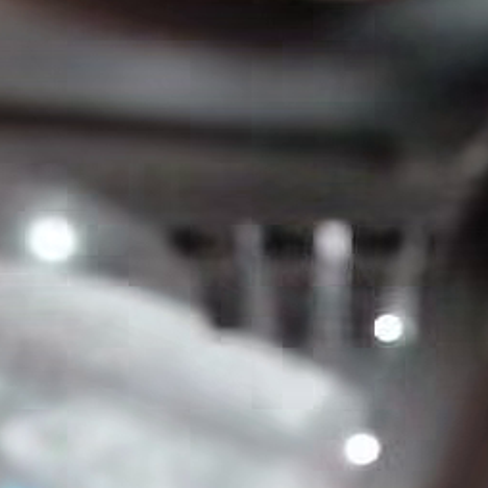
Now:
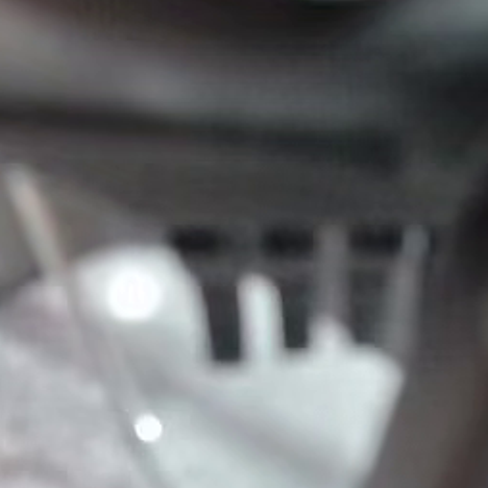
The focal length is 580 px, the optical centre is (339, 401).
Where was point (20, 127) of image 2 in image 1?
on the gripper
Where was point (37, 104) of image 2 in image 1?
on the gripper
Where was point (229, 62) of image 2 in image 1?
on the gripper
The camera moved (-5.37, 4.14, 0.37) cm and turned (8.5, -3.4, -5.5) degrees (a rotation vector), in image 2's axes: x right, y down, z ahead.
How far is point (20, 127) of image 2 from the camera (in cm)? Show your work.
Match in image 1: it moves with the camera, so can't triangulate
Estimated depth: about 5.9 cm
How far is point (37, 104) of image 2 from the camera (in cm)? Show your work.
Match in image 1: it moves with the camera, so can't triangulate
Estimated depth: about 5.6 cm
